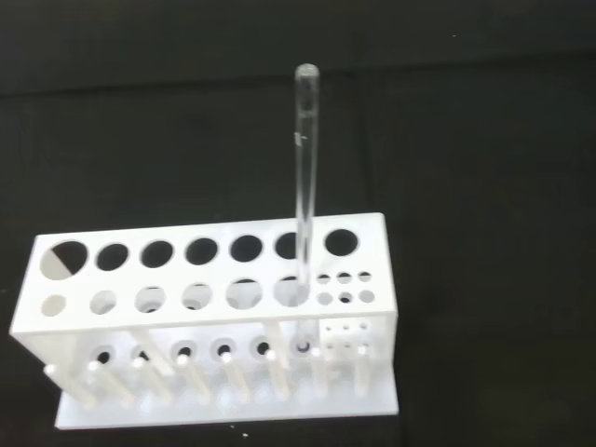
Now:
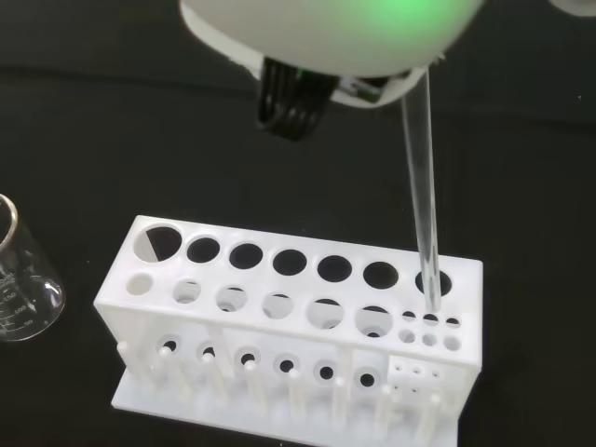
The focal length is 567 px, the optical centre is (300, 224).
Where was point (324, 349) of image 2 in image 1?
[254, 327]
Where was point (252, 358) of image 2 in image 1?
[187, 351]
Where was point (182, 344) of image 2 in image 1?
[115, 353]
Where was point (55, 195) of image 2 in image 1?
out of view
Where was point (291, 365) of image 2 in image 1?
[229, 348]
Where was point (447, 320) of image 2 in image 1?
[359, 275]
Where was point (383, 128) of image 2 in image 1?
[277, 99]
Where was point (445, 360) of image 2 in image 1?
[363, 313]
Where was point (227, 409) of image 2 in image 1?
[172, 405]
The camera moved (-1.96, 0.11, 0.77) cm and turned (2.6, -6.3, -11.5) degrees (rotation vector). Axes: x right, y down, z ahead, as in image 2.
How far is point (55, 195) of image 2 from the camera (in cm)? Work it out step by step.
In image 1: out of view, so can't triangulate
Depth ≈ 52.3 cm
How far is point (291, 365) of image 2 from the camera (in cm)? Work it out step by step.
In image 1: (229, 348)
Lens distortion: small
Without the rotation = (229, 348) rotated by (-2.6, 6.3, 11.5) degrees = (265, 363)
Disparity in x = 265 − 291 = -26 px
Pixels from centre = 265 − 300 = -35 px
Depth = (focal length × move right − pixels from centre × move ahead) / disparity = (567 × (-1.96) − (-35) × 0.77) / (-26) = (-1111.32 − (-26.95)) / (-26) = -1084.37 / (-26) = 41.7 cm
